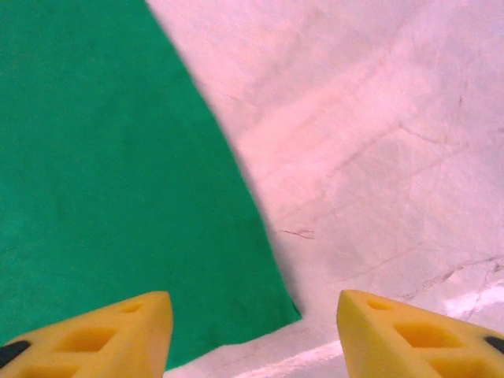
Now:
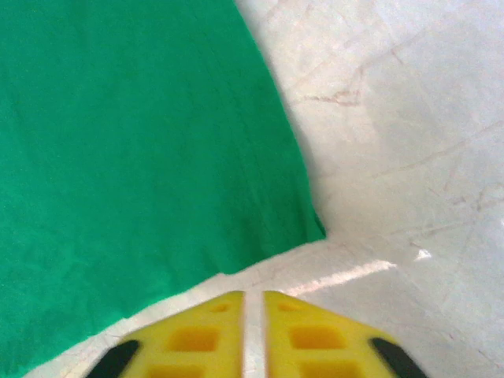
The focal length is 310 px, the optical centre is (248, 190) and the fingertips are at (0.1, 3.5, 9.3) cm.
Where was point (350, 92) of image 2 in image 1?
[308, 231]
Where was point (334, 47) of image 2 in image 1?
[299, 204]
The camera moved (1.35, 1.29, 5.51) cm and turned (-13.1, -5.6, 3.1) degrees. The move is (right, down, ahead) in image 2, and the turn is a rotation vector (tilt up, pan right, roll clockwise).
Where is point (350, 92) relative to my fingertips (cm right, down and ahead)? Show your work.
In image 1: (308, 231)
Lens distortion: small
With the camera's turn undone = (308, 231) rotated by (13.1, 5.6, -3.1) degrees = (340, 156)
Parallax in y = 156 - 92 = 64 px
Pixels from centre = 156 - 190 = -34 px
Depth = (focal length * move down - pixels from centre * move ahead) / parallax = (310 * 1.29 - (-34) * 5.51) / 64 = (399.9 - (-187.34)) / 64 = 587.24 / 64 = 9.2 cm
Right of the camera = (x - centre x) * depth / focal length = (350 - 248) * 9.2 / 310 = 3.0 cm
Down from the camera = (y - centre y) * depth / focal length = (92 - 190) * 9.2 / 310 = -2.9 cm
From the fingertips = (right, down, depth) - fingertips = (3.0, -2.9, 9.2) - (0.1, 3.5, 9.3) = (2.9, -6.4, -0.1) cm
If I closed now, would that point be between the fingertips? no
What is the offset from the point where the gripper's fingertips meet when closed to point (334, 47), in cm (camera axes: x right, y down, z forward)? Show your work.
In image 1: (299, 204)
Lens distortion: small
With the camera's turn undone = (299, 204) rotated by (13.1, 5.6, -3.1) degrees = (331, 128)
Parallax in y = 128 - 47 = 81 px
Pixels from centre = 128 - 190 = -62 px
Depth = (focal length * move down - pixels from centre * move ahead) / parallax = (310 * 1.29 - (-62) * 5.51) / 81 = (399.9 - (-341.62)) / 81 = 741.52 / 81 = 9.2 cm
Right of the camera = (x - centre x) * depth / focal length = (334 - 248) * 9.2 / 310 = 2.6 cm
Down from the camera = (y - centre y) * depth / focal length = (47 - 190) * 9.2 / 310 = -4.2 cm
From the fingertips = (right, down, depth) - fingertips = (2.6, -4.2, 9.2) - (0.1, 3.5, 9.3) = (2.5, -7.7, -0.1) cm
If I closed now, would that point be between the fingertips? no
